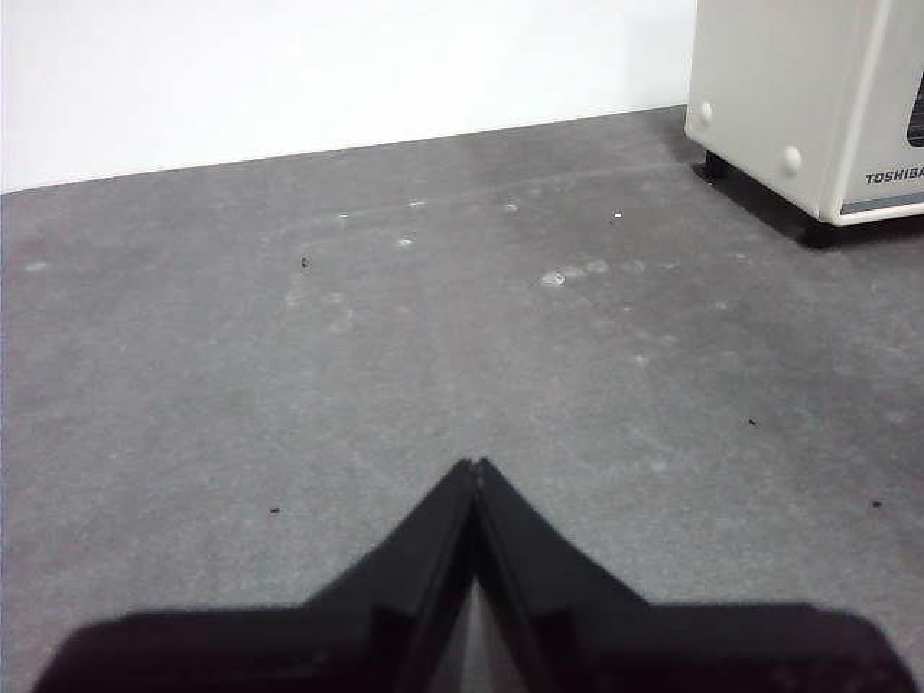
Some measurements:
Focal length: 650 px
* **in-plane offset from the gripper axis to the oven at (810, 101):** right 20.7 centimetres, then up 7.2 centimetres
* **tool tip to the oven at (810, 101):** 38.6 centimetres
